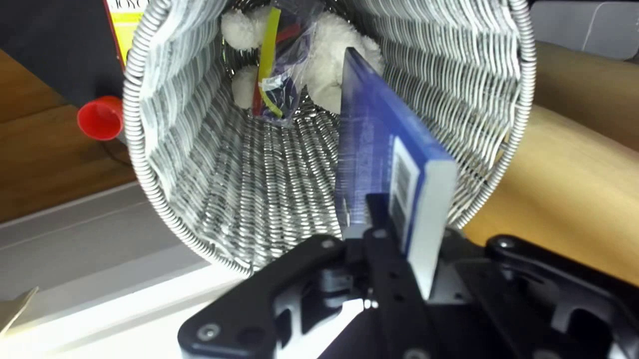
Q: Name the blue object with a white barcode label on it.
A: A book
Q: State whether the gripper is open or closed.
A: Closed around the blue object
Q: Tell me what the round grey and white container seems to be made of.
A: It seems to be made of a woven, wicker-like material.
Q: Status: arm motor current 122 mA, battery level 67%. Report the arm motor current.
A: 122 mA
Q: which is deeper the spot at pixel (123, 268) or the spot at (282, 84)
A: the spot at pixel (123, 268)
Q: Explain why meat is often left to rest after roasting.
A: Resting lets the juices settle back into the meat so that it stays moist when cut.
